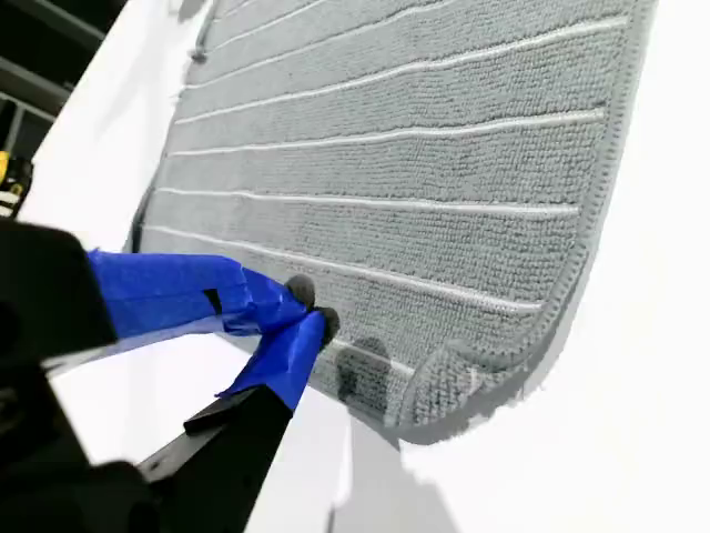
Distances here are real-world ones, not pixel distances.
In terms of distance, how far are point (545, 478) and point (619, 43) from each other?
0.11 m

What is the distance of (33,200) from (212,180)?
0.48 m

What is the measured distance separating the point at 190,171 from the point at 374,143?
6.06 inches

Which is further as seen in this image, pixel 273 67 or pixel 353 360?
pixel 273 67

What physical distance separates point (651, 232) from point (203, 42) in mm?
323

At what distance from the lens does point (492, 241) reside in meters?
0.14

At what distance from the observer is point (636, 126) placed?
0.12m

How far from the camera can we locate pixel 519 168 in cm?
13.7

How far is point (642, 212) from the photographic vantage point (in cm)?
11.3

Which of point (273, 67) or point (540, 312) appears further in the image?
point (273, 67)

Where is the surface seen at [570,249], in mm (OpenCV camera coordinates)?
(50, -4, 119)

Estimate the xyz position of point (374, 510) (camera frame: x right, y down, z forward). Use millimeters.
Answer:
(4, 66, 137)

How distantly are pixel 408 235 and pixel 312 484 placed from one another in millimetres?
82

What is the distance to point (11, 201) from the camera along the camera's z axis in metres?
0.66

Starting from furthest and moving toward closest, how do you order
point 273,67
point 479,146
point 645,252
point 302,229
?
point 273,67
point 302,229
point 479,146
point 645,252

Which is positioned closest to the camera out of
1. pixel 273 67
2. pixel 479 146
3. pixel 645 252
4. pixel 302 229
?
pixel 645 252

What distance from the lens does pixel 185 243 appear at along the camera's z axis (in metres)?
0.27

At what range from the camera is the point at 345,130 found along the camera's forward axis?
198 millimetres

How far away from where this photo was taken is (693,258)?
10.3 centimetres

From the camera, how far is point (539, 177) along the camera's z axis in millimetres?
131

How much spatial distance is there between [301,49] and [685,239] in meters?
0.20

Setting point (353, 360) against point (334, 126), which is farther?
point (334, 126)

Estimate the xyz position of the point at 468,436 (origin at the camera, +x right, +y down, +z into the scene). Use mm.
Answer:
(27, 42, 125)
